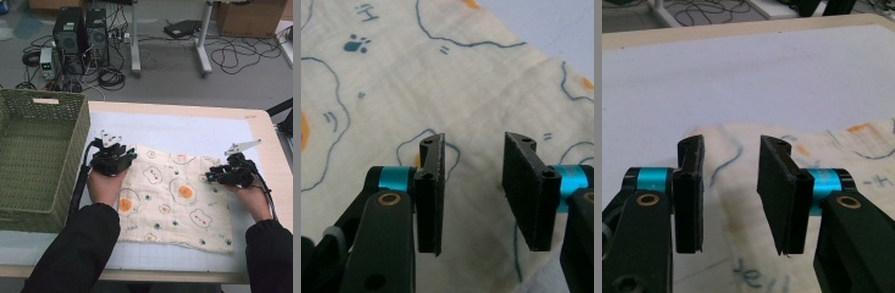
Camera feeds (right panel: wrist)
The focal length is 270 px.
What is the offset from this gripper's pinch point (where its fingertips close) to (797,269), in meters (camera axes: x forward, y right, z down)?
(0.036, 0.035, 0.059)

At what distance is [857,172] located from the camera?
21.2cm

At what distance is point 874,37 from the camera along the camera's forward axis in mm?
411

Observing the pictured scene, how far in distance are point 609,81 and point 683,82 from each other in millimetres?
65

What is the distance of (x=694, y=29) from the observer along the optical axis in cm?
31.9

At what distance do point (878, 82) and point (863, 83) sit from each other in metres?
0.02

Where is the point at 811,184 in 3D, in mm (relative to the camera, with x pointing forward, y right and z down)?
(79, 17, 11)

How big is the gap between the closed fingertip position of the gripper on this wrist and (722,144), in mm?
85

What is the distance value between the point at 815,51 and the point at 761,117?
15.8 cm

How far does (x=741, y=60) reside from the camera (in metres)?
0.29

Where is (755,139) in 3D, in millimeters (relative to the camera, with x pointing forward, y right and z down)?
(209, 4, -5)

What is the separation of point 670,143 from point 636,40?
157mm

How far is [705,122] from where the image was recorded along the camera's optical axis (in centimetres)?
20.9

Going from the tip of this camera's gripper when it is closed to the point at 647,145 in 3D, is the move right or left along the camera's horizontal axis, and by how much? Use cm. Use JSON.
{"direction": "left", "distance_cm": 6.2}

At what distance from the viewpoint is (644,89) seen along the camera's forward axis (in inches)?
8.62

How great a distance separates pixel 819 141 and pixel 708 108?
9.5 centimetres

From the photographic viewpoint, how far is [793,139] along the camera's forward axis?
0.22 m

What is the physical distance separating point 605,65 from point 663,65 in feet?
0.18

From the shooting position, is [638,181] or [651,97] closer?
[638,181]

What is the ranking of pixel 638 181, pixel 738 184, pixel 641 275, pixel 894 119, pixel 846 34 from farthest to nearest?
pixel 846 34 > pixel 894 119 > pixel 738 184 > pixel 638 181 > pixel 641 275

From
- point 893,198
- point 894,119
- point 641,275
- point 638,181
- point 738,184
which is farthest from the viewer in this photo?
point 894,119

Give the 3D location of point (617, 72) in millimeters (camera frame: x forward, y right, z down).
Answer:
(226, -120, -68)

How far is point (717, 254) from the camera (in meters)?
0.14

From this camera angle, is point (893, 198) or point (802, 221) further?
point (893, 198)

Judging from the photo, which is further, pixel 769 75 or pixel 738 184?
pixel 769 75

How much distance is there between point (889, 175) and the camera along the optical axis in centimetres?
21.9

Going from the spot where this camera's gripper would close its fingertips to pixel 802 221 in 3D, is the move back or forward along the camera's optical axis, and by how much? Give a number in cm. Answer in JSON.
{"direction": "back", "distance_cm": 3.2}
